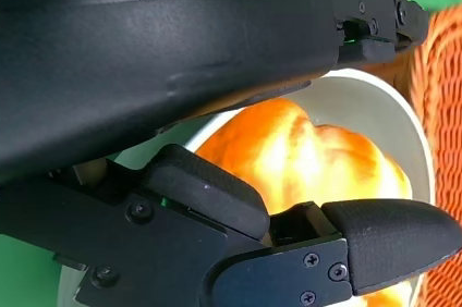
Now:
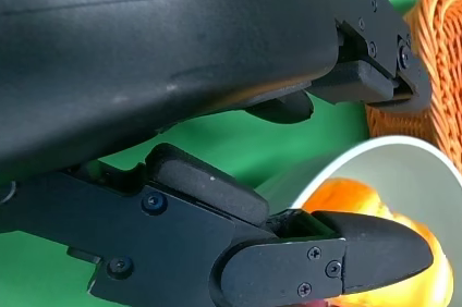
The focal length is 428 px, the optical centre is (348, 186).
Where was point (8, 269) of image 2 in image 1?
out of view
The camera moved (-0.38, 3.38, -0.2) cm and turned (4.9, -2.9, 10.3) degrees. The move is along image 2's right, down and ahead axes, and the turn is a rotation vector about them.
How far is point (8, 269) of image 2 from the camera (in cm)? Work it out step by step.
In image 1: out of view, so can't triangulate
Depth: about 16.7 cm
